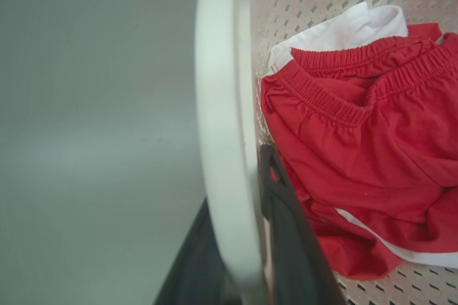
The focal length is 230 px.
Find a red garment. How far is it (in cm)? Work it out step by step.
Position in the image: (406, 118)
Opposite edges: (404, 37), (447, 266)
Size in the image = √((447 - 404)² + (266 - 37)²) = 233 px
Physical size ≈ 15.4 cm
Depth = focal length · physical size / size in the image = 230 · 15.4 / 233 = 15.2 cm
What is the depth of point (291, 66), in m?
0.147
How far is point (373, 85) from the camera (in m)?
0.144
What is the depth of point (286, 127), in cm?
15.4
